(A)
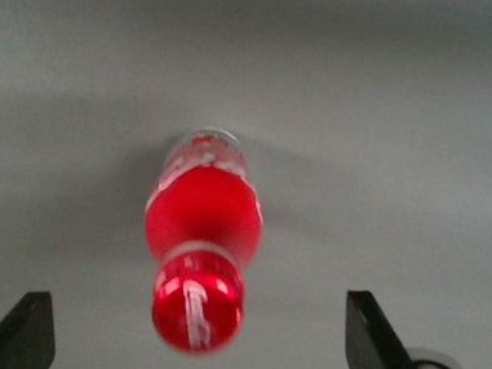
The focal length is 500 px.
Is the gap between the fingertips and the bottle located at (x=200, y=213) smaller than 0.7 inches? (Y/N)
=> N
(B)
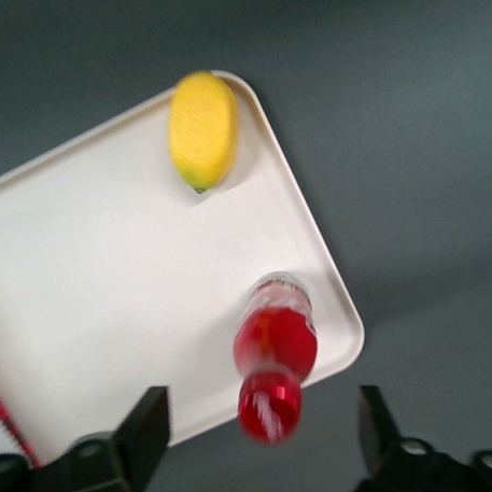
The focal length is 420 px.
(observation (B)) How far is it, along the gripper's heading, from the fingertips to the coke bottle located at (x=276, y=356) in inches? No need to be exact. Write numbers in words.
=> two inches
